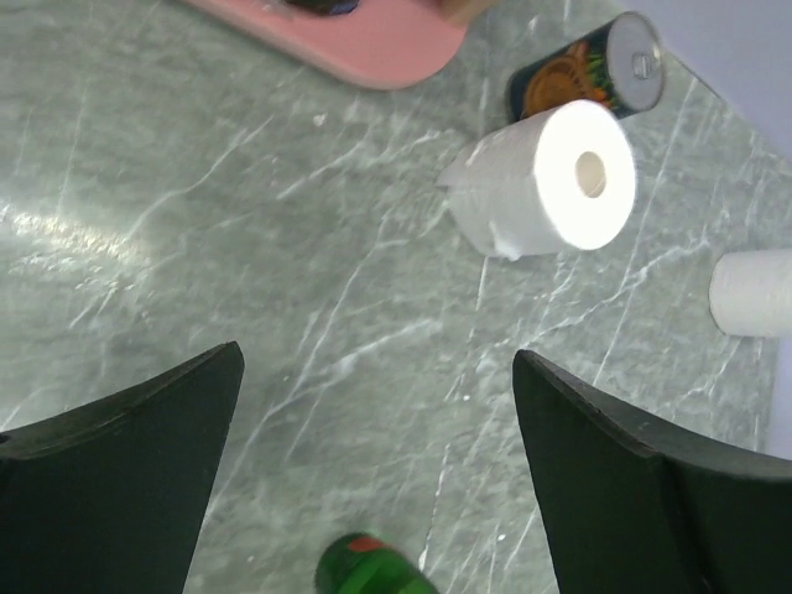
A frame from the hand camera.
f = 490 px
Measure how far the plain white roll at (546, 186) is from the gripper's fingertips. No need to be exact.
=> 9 in
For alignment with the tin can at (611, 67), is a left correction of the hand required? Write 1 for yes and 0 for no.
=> 0
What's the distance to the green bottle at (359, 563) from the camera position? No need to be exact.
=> 13 in
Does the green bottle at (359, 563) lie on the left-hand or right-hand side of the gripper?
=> left
